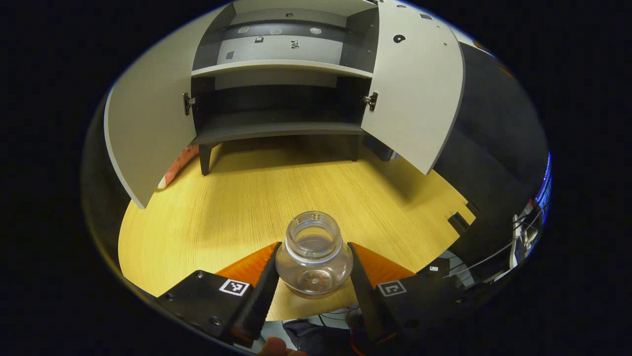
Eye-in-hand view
Q1. How far is point (241, 235) located from point (286, 195)? (Unit: inches)
A1. 5.4 inches

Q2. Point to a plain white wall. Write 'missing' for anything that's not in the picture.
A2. missing

